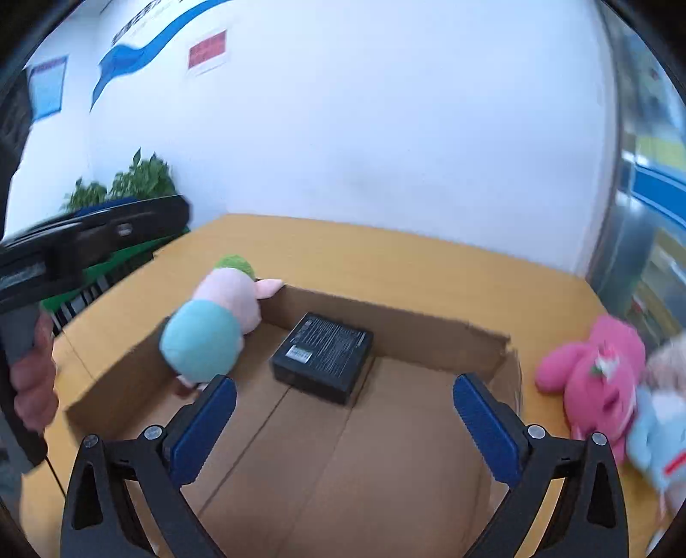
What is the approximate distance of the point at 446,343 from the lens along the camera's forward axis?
0.333 metres

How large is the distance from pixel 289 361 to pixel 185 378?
14.9 centimetres

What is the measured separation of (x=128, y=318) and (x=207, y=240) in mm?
395

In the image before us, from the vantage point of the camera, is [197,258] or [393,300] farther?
[197,258]

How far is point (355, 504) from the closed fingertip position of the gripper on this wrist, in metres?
0.183

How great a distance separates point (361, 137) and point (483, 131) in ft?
1.172

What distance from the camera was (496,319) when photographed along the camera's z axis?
0.446 meters

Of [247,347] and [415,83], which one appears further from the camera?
[415,83]

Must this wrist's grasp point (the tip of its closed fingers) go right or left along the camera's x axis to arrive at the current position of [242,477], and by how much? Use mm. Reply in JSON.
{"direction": "left", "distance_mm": 110}

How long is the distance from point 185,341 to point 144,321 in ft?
0.795

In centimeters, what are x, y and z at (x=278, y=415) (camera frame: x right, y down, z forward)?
(-7.8, 14.1, 28.9)

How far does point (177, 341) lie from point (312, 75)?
813 mm

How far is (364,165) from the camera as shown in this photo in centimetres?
72.2

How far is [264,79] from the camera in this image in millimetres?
636

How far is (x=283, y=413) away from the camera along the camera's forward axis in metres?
0.292

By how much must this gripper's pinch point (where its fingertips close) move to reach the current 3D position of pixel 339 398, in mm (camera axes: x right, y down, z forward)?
(-6, 82, 167)

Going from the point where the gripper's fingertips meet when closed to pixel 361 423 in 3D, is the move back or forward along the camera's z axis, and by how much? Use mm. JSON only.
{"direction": "forward", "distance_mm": 154}

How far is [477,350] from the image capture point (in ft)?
1.035

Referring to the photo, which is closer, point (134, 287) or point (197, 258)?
point (134, 287)

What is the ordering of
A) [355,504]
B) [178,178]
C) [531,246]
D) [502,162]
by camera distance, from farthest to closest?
[178,178] → [531,246] → [502,162] → [355,504]

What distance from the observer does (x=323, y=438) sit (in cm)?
26.6

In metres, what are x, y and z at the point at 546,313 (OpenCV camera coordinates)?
(0.447, 0.034, 0.459)

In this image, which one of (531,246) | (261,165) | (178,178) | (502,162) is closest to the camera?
(502,162)

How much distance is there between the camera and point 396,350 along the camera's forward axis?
36.8 centimetres

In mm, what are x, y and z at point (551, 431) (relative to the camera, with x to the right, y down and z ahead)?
(286, 183, 244)

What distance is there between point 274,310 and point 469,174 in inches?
24.89

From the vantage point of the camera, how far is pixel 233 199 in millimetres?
946
